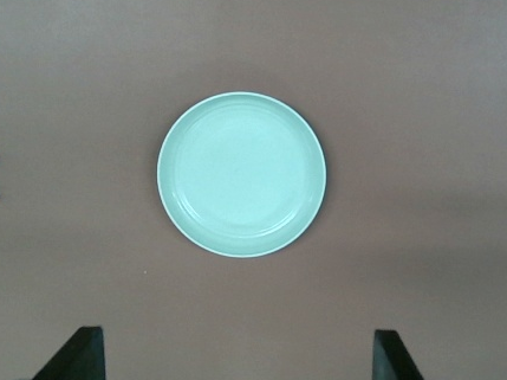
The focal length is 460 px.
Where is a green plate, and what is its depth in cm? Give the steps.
Location: (240, 162)
Edges: (157, 174), (325, 174)
Span in pixels = 325 - 157 = 168 px
Real span ≈ 19.9 cm
Depth = focal length · real span / span in pixels = 460 · 19.9 / 168 = 54.5 cm
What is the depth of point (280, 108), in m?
0.528
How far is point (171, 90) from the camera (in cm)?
54.5
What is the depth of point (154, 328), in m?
0.607
